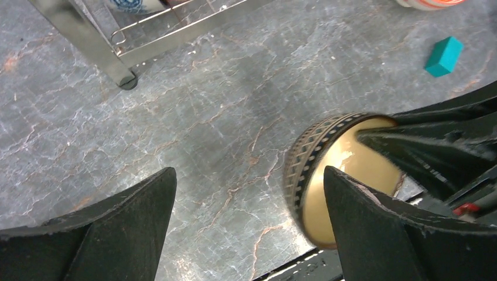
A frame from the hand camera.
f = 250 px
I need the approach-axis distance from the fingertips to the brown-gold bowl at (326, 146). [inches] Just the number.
0.8
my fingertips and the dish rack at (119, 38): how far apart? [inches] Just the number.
9.9
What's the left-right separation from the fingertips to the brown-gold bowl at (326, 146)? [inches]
right by 2.0
